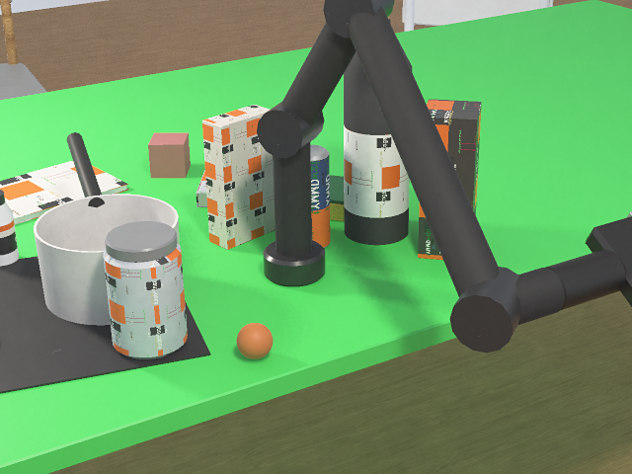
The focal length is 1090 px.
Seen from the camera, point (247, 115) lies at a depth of 142cm.
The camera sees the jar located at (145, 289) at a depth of 115cm.
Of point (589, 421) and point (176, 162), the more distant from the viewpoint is point (589, 421).
